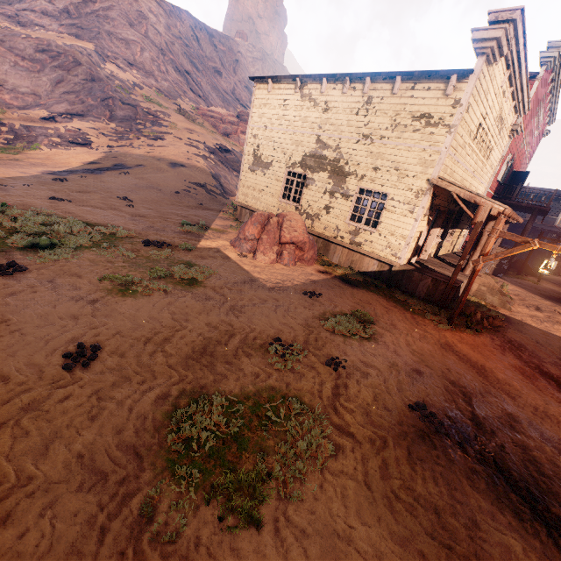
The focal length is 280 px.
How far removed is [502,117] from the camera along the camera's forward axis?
12.6 metres

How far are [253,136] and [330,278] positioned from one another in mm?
9277

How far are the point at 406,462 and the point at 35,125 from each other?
3240 cm

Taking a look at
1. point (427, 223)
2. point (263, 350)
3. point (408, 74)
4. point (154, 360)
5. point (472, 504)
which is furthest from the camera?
point (427, 223)

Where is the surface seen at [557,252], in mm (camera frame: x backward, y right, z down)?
(-6504, 6412, -661)

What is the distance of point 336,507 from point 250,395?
5.82ft

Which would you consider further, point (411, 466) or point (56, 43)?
point (56, 43)

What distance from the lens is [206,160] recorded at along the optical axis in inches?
1002

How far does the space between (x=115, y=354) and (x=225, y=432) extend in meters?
2.25

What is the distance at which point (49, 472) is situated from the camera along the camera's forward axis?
9.06 ft

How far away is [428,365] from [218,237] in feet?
30.0

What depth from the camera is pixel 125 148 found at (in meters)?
23.0

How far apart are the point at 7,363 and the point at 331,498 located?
4544mm

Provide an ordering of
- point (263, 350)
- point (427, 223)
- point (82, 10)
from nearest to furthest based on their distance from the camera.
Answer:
point (263, 350) → point (427, 223) → point (82, 10)

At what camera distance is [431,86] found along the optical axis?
9.20 m

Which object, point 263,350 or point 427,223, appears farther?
point 427,223

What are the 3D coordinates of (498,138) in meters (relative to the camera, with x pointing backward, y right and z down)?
(-13.69, 10.63, -6.91)

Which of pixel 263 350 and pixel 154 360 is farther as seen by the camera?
pixel 263 350

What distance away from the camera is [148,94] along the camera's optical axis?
3259 cm

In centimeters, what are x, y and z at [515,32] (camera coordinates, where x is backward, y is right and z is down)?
(-865, 726, -763)

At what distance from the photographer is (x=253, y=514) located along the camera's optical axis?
9.18 feet

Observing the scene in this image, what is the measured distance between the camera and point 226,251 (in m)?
10.7

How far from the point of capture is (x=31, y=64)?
2758cm
